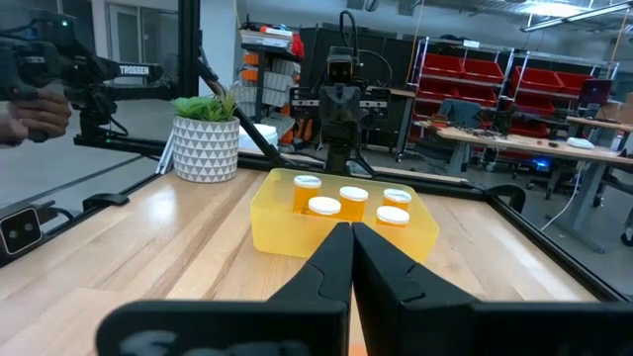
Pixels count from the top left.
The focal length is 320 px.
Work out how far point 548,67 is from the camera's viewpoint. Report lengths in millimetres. About 4002 millimetres from the camera.
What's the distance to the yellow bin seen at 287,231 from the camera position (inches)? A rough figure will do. About 16 inches from the camera.
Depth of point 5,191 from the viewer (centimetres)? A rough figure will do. Point 5,191 sits about 223 centimetres away.
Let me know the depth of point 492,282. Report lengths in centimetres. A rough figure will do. It's about 43 centimetres away.
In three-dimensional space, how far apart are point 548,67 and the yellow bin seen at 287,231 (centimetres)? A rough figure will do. ~488 centimetres
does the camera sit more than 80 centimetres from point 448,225 No
